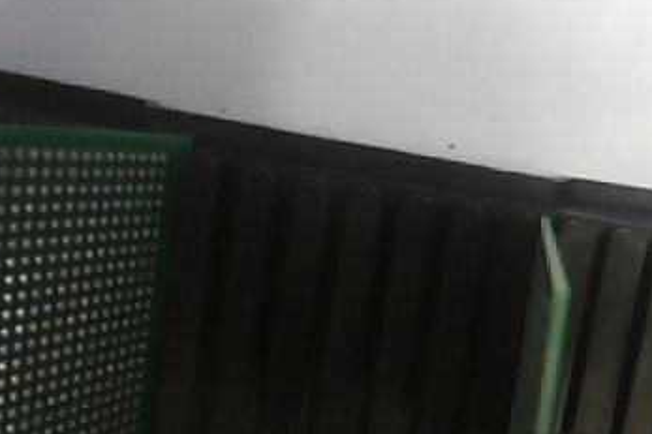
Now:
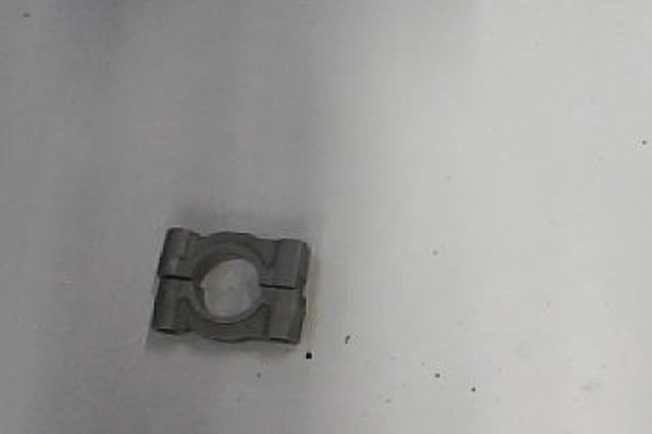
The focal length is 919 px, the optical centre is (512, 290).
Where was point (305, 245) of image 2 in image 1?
out of view
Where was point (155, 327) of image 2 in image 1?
out of view
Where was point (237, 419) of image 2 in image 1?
out of view
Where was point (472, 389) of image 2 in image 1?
out of view
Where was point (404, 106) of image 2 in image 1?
out of view
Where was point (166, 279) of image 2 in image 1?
out of view
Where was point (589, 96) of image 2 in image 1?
out of view
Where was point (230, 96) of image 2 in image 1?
out of view
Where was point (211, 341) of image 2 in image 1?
out of view
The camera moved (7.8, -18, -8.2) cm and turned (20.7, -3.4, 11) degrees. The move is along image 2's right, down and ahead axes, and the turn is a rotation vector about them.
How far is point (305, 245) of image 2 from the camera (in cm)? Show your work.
Same point in image 1: out of view, so can't triangulate
Estimated depth ≈ 33.7 cm
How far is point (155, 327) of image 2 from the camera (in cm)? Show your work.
Same point in image 1: out of view, so can't triangulate
Estimated depth ≈ 32.9 cm
